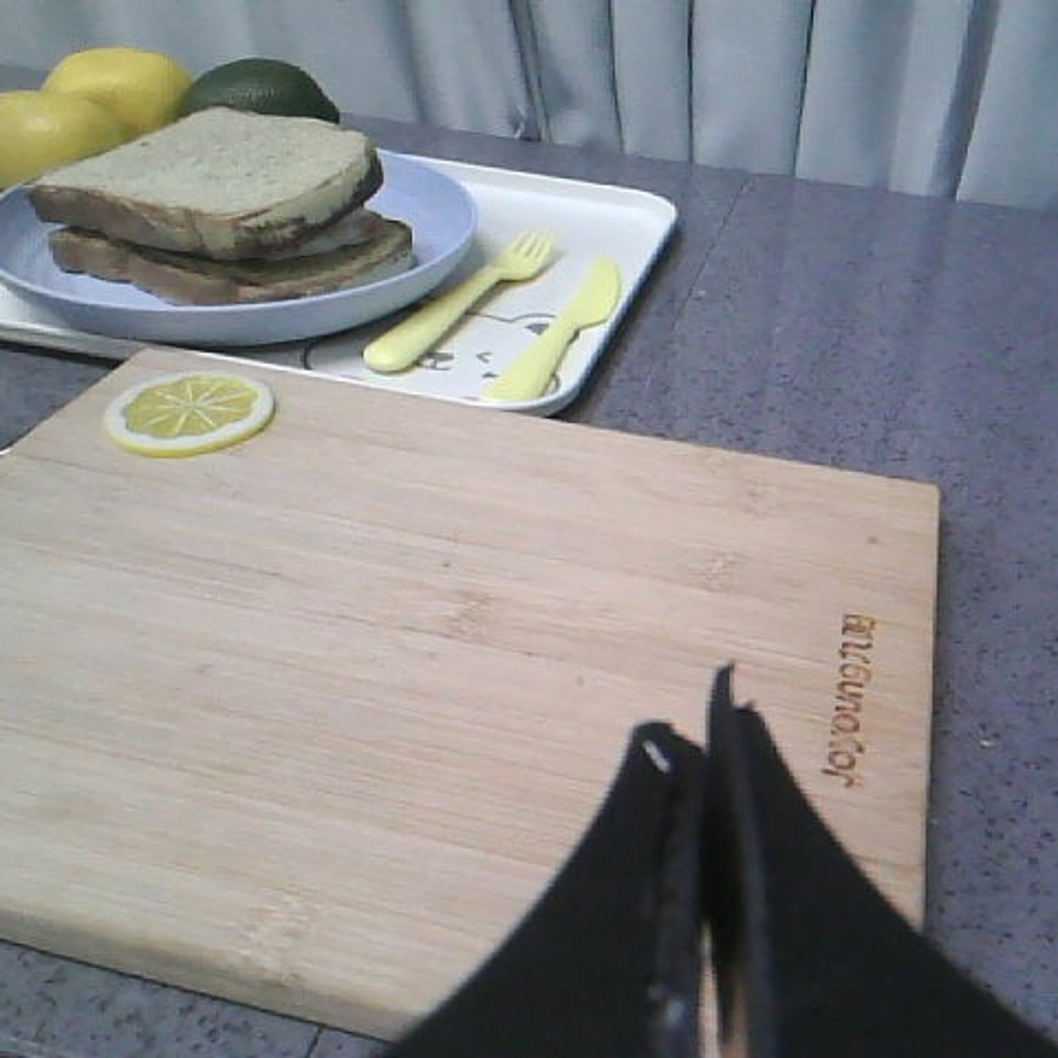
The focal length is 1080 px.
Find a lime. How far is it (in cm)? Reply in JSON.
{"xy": [270, 87], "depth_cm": 61.4}
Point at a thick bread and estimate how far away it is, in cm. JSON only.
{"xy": [225, 186], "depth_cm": 48.6}
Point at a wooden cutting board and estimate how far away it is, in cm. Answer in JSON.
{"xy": [322, 673], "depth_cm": 31.2}
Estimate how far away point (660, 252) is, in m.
0.599
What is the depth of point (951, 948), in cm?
27.3
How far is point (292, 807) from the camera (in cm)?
27.4
